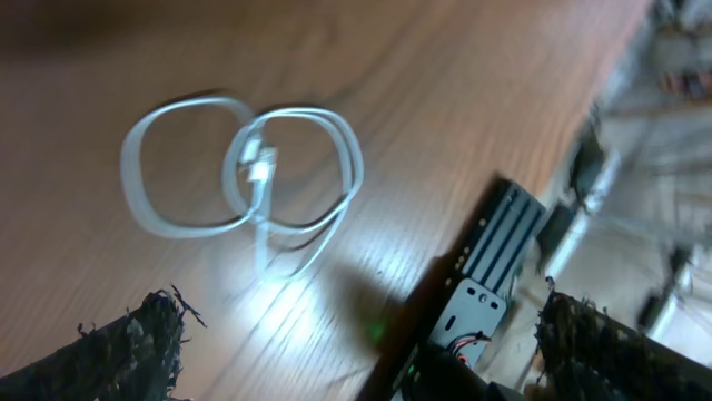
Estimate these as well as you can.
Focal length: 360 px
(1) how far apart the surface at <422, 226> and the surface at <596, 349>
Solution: Looks like 0.268 m.
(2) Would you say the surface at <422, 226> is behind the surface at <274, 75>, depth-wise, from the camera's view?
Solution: yes
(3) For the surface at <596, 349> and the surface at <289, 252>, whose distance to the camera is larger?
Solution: It's the surface at <289, 252>.
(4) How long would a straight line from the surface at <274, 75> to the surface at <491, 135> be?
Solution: Roughly 0.211 m in a straight line.
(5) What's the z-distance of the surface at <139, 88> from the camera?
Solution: It's roughly 0.241 m from the lens.
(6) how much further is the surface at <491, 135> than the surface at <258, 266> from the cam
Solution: The surface at <491, 135> sits 0.060 m further back.
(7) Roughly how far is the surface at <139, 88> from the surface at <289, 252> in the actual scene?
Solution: 0.159 m or so.
